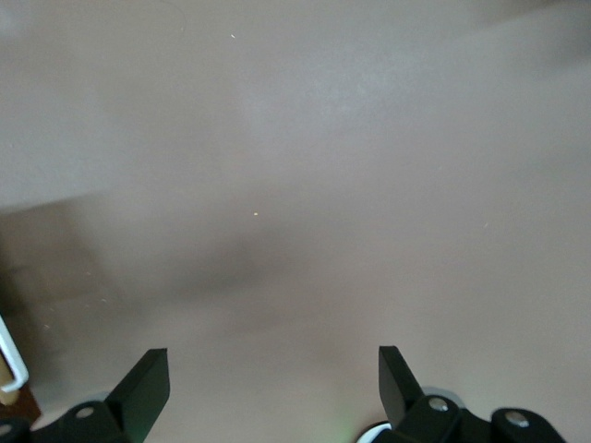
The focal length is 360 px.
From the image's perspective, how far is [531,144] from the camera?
22.39 inches

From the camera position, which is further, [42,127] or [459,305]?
[459,305]

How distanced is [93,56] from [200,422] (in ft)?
2.196

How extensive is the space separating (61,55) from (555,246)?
856mm

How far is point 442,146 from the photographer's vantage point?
569mm

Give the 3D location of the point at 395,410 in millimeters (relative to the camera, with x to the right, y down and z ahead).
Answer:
(37, 71, 134)

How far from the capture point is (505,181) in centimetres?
58.2

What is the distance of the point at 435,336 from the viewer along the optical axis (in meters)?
0.649

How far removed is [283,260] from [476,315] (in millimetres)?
361

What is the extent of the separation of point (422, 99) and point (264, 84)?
24.5 centimetres

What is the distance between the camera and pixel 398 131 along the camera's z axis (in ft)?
1.850

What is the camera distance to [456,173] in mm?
579

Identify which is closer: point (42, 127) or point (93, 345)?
point (42, 127)

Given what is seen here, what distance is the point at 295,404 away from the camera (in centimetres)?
68.1

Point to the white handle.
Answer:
[11,365]

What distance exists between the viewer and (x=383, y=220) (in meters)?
0.597

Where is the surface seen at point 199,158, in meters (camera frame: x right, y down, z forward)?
(-0.157, -0.104, 0.572)

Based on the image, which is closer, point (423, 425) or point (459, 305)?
point (423, 425)
